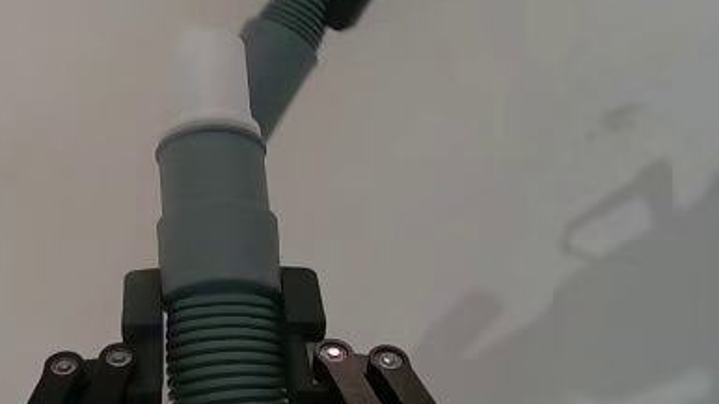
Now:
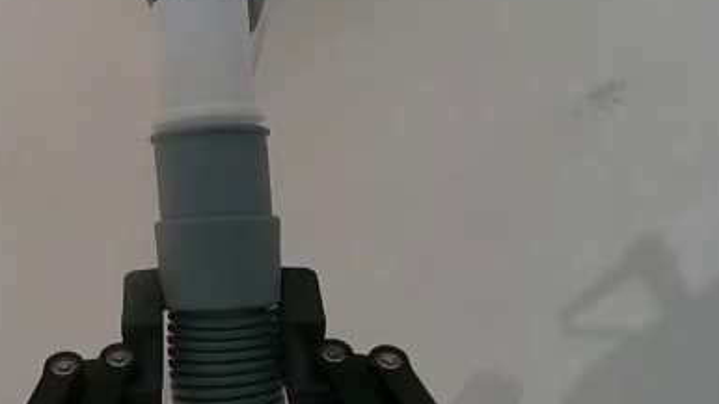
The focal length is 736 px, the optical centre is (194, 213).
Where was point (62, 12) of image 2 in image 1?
[73, 10]
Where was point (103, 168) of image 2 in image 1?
[111, 170]
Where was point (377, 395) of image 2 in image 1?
on the gripper
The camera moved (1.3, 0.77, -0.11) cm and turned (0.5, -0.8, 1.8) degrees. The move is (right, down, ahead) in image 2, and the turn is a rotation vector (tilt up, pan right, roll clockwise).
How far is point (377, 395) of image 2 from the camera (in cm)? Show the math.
Same point in image 1: it moves with the camera, so can't triangulate
Estimated depth ≈ 14.3 cm
